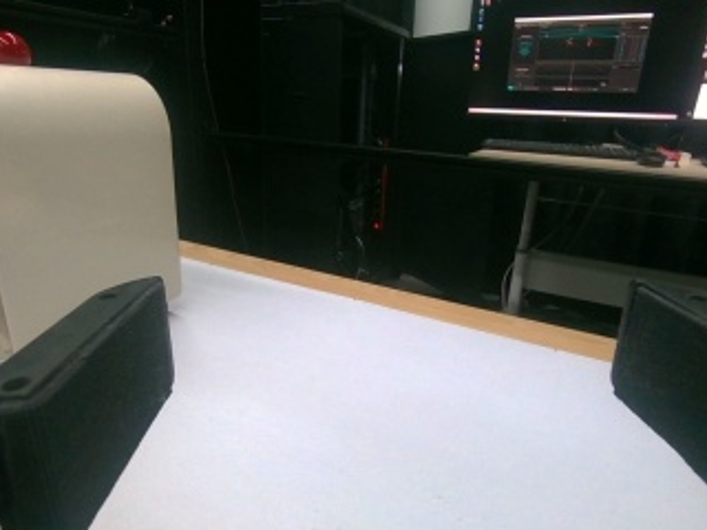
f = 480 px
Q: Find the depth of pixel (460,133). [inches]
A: about 80.6 inches
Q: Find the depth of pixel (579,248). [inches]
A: about 77.0 inches
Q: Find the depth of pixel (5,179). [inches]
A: about 11.4 inches
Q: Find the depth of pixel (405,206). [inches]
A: about 89.3 inches
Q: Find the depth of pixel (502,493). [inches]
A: about 10.4 inches
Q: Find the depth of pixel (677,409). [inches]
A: about 3.2 inches
